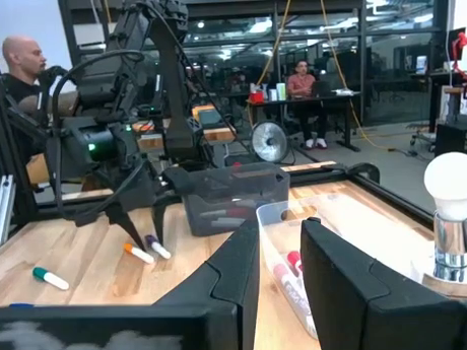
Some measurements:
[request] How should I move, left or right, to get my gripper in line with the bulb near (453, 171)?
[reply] Right.
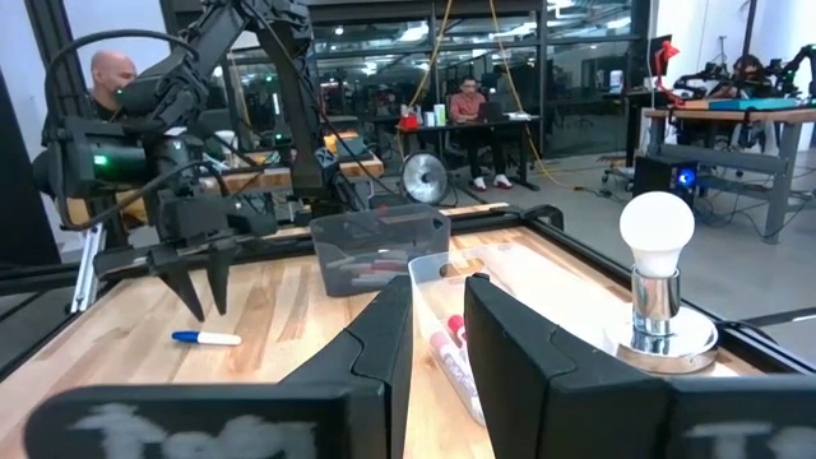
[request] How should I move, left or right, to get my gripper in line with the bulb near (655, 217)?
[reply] Right.
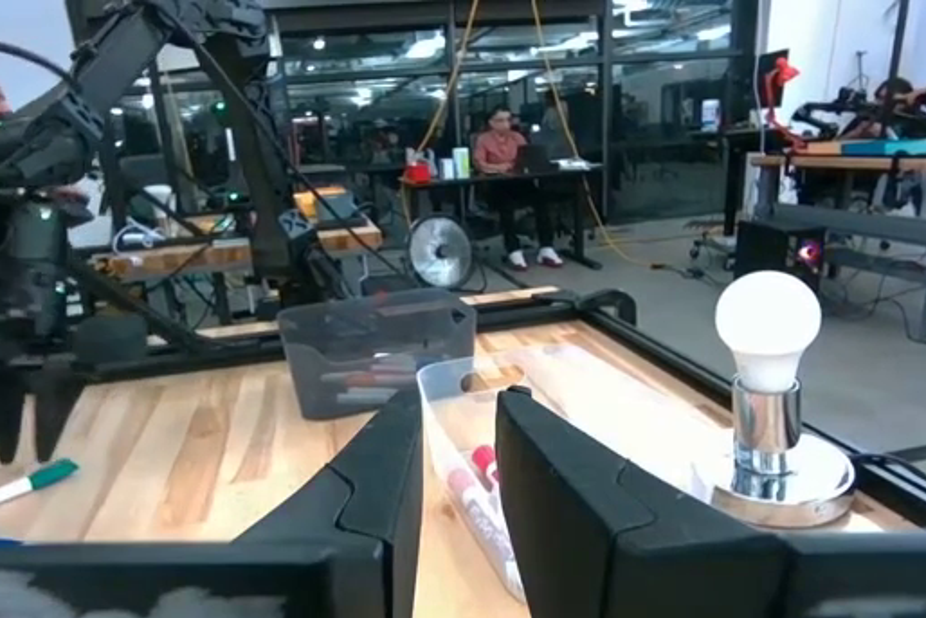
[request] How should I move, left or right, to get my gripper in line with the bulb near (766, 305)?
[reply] Right.
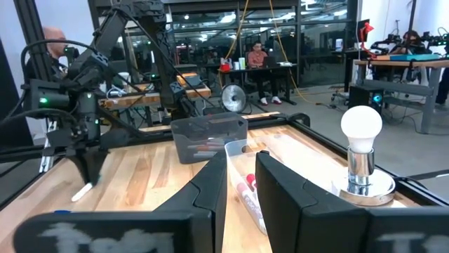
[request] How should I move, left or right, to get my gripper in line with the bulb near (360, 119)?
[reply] Right.
